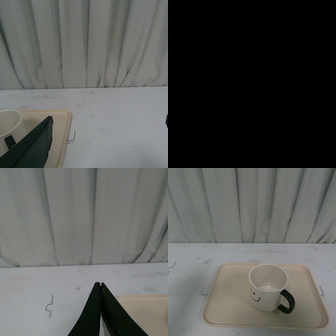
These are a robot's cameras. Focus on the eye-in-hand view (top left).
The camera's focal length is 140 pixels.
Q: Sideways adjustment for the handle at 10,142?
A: left by 186 mm
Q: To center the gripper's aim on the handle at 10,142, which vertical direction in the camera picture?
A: down
